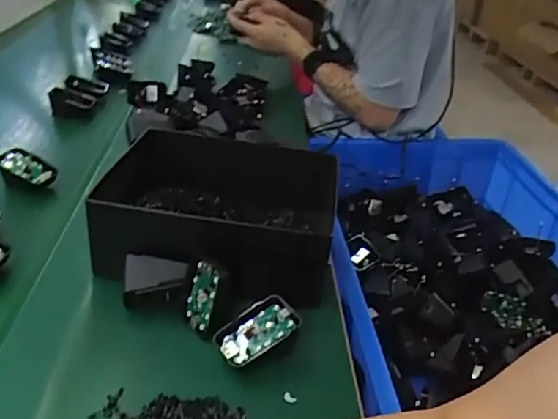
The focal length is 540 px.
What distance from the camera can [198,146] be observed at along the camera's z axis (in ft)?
2.083

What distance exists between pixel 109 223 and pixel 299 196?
10.10 inches

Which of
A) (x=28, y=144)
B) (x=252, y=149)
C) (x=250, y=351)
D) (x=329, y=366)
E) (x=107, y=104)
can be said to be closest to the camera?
(x=250, y=351)

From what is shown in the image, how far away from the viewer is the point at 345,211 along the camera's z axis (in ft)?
3.040

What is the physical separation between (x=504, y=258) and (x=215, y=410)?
54.2 centimetres

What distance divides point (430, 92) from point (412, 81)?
7.6cm

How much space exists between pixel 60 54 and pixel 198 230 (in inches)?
51.76

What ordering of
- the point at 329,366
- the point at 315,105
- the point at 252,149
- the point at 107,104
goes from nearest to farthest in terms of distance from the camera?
the point at 329,366, the point at 252,149, the point at 107,104, the point at 315,105

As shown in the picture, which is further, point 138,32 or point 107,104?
point 138,32

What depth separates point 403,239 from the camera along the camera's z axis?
0.833m

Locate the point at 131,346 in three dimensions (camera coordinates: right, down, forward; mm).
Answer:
(-127, 117, 461)

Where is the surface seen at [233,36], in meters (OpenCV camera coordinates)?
(-0.093, -0.349, 1.085)

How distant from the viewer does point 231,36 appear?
3.574 feet

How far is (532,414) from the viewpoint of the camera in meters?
0.296

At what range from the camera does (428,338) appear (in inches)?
26.95

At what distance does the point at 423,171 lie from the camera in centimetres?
90.3

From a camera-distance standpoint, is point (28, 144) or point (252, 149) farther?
point (28, 144)

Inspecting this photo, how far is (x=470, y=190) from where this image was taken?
3.091 ft

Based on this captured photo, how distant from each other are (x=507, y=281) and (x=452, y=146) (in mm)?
269

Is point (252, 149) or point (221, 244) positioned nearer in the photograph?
point (221, 244)

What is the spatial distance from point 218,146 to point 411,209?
0.398m

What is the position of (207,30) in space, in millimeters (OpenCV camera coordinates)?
(-161, -404, 1210)

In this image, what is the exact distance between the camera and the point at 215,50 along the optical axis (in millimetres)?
1227
